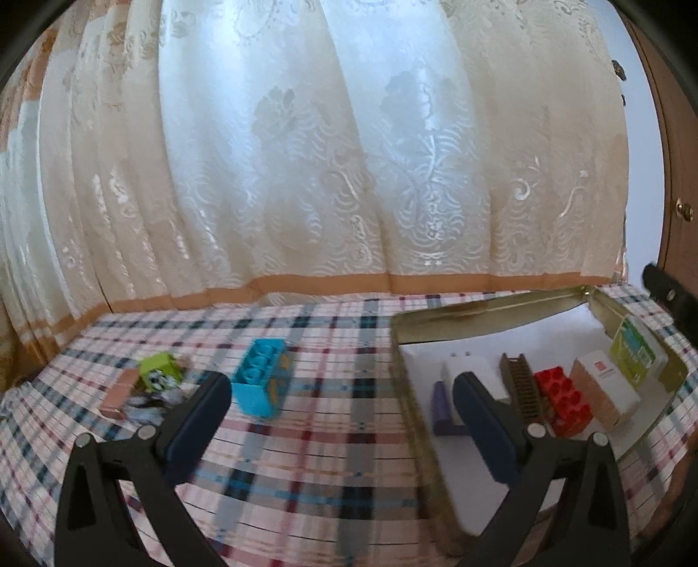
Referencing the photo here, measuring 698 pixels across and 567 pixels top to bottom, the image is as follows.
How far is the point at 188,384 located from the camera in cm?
24.3

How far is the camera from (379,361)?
0.846 ft

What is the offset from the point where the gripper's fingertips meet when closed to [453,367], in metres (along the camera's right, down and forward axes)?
(0.078, 0.013, 0.039)

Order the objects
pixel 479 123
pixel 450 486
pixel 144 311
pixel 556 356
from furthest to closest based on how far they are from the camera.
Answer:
pixel 144 311 → pixel 479 123 → pixel 556 356 → pixel 450 486

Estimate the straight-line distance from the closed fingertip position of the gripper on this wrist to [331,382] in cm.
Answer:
11.6

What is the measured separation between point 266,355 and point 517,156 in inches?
14.73

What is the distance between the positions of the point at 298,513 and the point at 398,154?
35.2 centimetres

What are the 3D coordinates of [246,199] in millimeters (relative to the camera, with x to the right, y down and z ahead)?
(-135, -140, 344)

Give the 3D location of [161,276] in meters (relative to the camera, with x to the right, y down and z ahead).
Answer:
(-0.314, -0.039, 0.389)

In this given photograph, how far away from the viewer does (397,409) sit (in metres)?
0.200

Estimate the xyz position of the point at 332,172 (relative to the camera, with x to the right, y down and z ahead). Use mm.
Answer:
(-10, -147, 286)

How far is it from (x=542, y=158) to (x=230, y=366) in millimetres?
465

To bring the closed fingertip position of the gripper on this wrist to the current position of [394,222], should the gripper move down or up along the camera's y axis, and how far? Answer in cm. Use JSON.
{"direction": "up", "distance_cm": 13.1}

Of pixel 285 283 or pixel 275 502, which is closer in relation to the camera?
pixel 275 502

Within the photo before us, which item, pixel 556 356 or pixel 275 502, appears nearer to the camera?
pixel 275 502

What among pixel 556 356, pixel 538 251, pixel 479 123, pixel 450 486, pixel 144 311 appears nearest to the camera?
pixel 450 486

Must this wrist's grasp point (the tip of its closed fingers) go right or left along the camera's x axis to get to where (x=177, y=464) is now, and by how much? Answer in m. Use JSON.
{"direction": "left", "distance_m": 0.048}

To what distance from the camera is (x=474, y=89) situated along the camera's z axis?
21.9 centimetres

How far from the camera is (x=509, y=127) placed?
236 millimetres

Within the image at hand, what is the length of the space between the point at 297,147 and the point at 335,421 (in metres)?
0.294

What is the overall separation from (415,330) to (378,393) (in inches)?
2.68

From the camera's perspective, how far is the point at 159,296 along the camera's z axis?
40.7cm

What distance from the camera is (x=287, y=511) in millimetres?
128

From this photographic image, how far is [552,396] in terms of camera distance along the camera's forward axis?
0.147 metres

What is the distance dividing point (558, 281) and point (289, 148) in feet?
1.446

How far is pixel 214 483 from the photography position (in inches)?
5.69

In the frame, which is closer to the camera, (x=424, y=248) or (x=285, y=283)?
(x=424, y=248)
